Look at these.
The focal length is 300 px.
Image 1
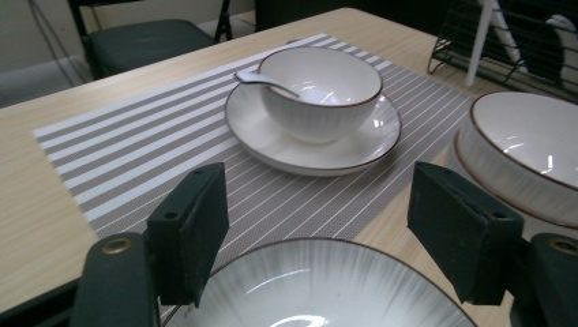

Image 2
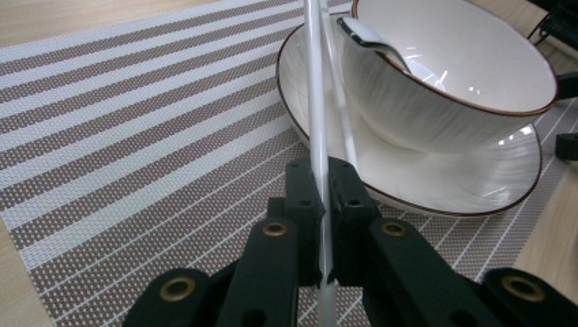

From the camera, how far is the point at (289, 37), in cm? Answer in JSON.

{"estimate_cm": 20.0}

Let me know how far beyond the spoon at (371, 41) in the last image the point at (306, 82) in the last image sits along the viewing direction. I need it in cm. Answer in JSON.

{"estimate_cm": 9.8}

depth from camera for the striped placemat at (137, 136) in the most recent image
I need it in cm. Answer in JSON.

{"estimate_cm": 17.0}

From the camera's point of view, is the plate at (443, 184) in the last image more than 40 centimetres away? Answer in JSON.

{"estimate": false}

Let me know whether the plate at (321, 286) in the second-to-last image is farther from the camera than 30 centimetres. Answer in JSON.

{"estimate": false}

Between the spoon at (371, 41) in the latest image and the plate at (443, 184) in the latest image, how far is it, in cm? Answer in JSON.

{"estimate_cm": 11.5}

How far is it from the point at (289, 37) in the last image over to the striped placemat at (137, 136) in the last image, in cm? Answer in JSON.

{"estimate_cm": 11.7}

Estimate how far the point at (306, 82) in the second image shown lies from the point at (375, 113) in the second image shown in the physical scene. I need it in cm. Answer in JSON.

{"estimate_cm": 7.1}

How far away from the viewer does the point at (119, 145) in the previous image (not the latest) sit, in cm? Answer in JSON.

{"estimate_cm": 29.5}

